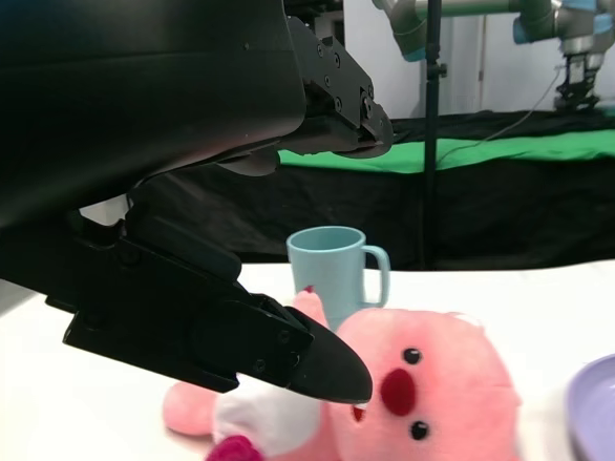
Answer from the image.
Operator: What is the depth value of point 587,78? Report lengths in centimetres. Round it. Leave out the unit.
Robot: 112
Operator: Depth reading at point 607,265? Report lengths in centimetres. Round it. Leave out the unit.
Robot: 53
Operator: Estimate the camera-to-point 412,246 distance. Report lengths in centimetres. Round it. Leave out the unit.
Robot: 92
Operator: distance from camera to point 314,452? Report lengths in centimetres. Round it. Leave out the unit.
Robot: 21
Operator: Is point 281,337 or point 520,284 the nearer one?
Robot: point 281,337
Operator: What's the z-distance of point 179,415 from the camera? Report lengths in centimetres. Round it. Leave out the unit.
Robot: 31
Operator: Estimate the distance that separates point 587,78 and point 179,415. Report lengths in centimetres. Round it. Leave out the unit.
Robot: 131
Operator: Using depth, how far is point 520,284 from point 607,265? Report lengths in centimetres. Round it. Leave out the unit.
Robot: 14
